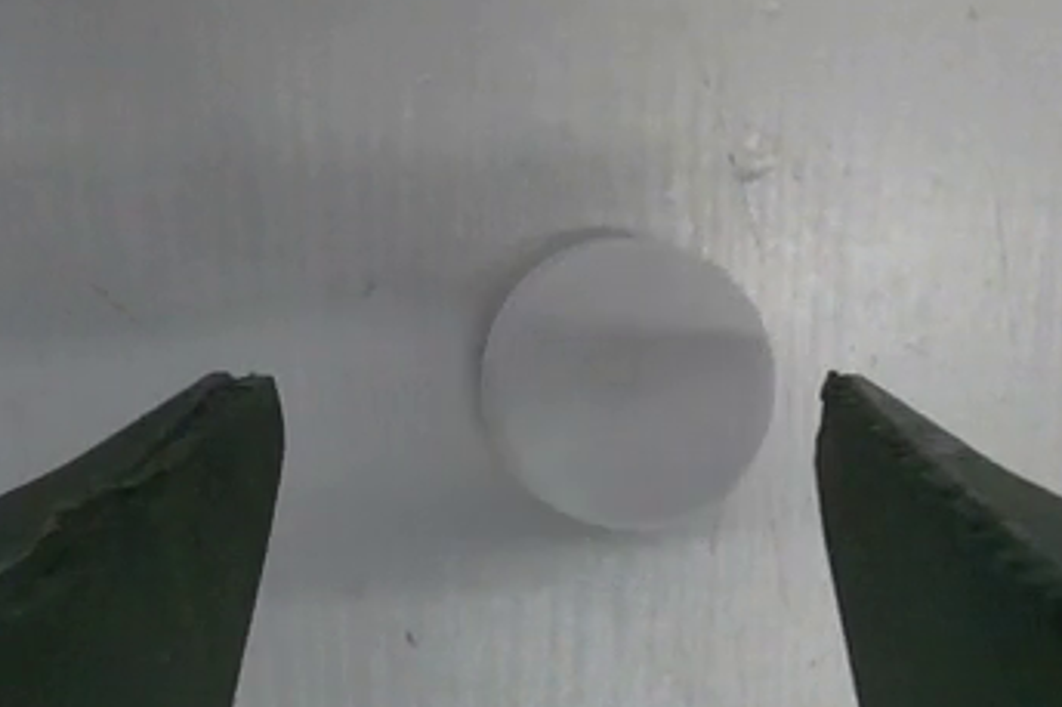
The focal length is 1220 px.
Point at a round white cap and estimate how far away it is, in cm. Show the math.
Location: (628, 378)
Edges: (493, 316), (759, 448)
Size in the image = √((759 - 493)² + (448 - 316)²) = 297 px
Actual size ≈ 4.4 cm
Distance = focal length × actual size / size in the image = 1220 × 4.4 / 297 = 18.1 cm
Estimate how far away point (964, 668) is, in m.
0.096
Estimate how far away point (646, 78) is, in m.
0.172
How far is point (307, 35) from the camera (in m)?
0.166
